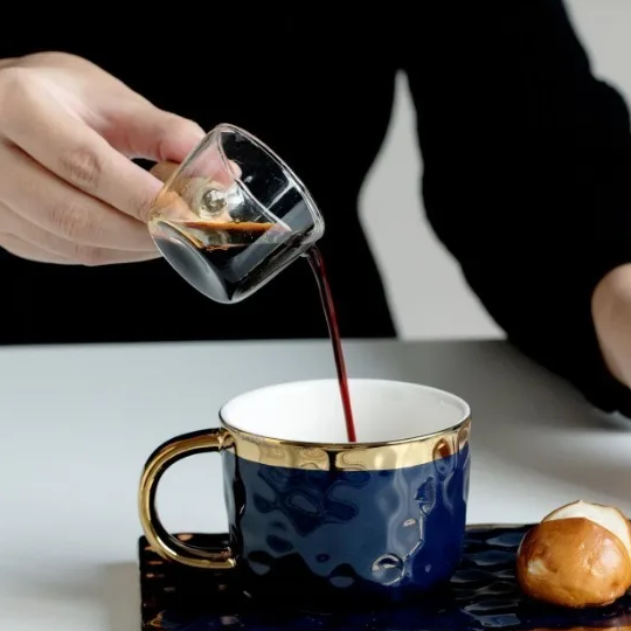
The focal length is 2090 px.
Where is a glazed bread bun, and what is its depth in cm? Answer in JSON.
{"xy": [579, 556], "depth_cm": 75.3}
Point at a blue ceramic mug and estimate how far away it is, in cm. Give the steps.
Pixel: (331, 491)
Edge pixels: (139, 505), (466, 482)
Size in pixels = √((466 - 139)² + (505 - 482)²) = 328 px
Physical size ≈ 11.9 cm
Depth = focal length × physical size / size in pixels = 2090 × 11.9 / 328 = 75.8 cm
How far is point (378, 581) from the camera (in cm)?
75.3
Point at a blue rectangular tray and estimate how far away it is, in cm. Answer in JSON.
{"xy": [476, 619], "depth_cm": 74.2}
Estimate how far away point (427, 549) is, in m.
0.759
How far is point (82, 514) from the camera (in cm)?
88.0
